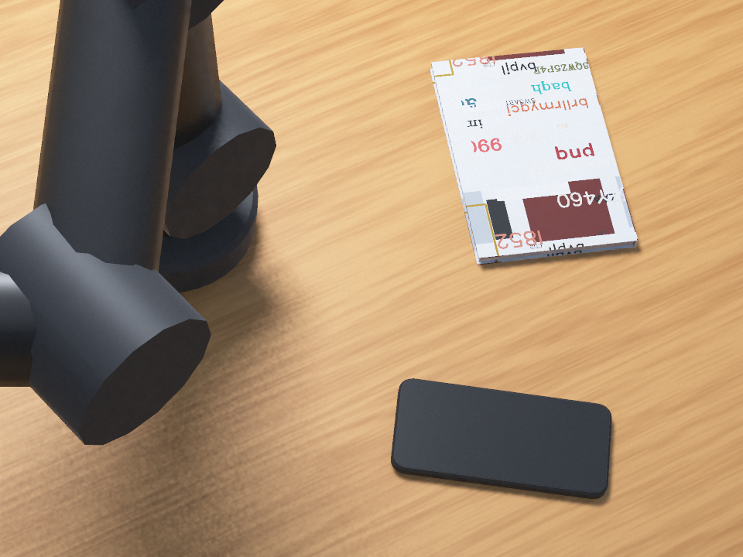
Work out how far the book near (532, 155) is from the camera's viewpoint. 1.87 m
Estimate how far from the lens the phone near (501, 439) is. 1.74 m
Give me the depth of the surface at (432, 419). 1.75 m
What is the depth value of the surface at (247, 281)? 1.80 m
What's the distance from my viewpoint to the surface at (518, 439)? 1.75 m
